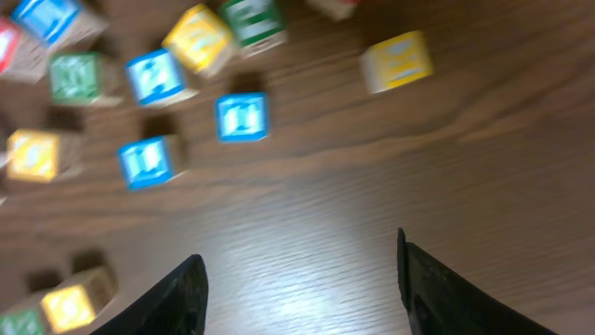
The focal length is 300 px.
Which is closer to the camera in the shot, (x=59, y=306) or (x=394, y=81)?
(x=394, y=81)

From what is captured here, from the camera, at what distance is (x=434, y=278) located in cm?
7.2

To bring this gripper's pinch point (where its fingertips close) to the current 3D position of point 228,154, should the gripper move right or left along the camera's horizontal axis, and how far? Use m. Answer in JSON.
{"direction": "left", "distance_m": 0.052}

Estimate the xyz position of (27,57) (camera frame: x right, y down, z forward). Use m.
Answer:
(-0.184, -0.075, 0.206)

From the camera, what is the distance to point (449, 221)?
24.6 centimetres

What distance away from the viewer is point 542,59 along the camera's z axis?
0.229 meters

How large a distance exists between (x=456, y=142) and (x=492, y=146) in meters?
0.029

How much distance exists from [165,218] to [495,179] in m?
0.269

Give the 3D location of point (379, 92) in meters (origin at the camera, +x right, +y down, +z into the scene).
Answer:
(0.065, -0.056, 0.231)

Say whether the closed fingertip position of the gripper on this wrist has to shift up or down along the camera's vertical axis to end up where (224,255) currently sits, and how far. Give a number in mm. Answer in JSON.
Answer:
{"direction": "down", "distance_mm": 39}

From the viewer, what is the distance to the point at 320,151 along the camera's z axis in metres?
0.237

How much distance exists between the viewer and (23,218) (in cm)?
24.2

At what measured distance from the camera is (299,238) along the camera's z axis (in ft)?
0.810

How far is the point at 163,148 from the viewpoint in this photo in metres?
0.205

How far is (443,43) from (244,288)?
250 millimetres

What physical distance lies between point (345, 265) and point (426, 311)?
0.578 feet

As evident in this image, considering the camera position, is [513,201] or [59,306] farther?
[513,201]

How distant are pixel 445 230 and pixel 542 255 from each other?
0.087 meters

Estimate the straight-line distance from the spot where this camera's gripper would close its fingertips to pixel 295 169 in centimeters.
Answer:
14.8

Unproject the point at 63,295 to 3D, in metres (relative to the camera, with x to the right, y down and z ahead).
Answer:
(-0.169, 0.095, 0.219)

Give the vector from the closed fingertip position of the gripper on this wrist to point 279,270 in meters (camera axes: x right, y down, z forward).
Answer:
(-0.012, 0.052, 0.156)

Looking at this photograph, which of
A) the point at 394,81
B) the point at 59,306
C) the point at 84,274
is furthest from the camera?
the point at 84,274

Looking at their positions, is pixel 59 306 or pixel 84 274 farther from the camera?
pixel 84 274

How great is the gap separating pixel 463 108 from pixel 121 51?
0.869 feet

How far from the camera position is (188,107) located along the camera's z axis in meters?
0.231

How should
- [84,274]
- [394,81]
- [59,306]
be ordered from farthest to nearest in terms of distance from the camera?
1. [84,274]
2. [59,306]
3. [394,81]

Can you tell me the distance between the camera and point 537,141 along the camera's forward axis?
238mm
